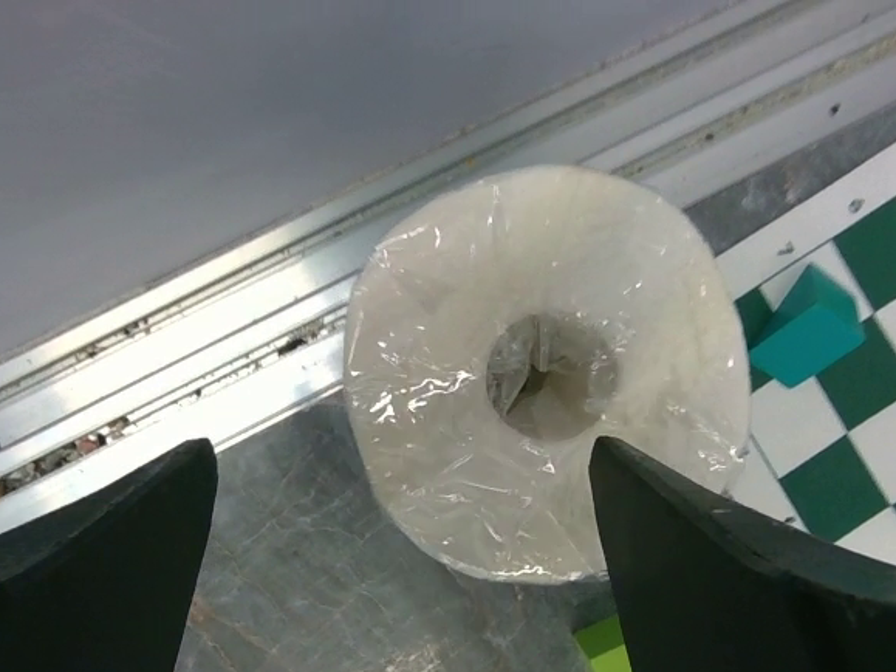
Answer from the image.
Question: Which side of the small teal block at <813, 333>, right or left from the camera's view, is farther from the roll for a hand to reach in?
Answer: right

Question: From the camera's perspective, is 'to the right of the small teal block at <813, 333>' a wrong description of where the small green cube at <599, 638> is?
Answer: yes

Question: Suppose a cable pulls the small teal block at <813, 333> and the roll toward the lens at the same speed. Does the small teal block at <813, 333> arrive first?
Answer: no

